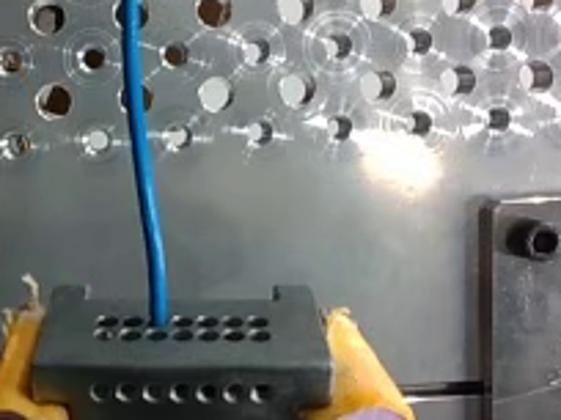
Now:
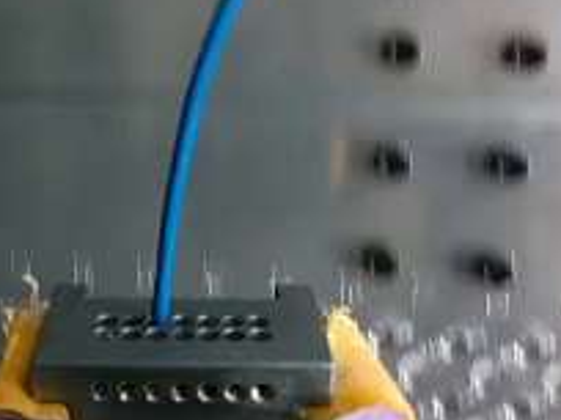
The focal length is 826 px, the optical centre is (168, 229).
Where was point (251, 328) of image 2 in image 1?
on the gripper
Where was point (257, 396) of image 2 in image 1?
moved
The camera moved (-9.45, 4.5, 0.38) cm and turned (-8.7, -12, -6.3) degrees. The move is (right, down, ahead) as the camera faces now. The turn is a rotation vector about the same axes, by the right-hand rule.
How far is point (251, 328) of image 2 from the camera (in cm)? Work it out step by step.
In image 1: it moves with the camera, so can't triangulate
Depth by eye ≈ 11.9 cm
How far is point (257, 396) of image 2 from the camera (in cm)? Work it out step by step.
In image 1: it moved, so can't triangulate
Depth by eye ≈ 11.1 cm
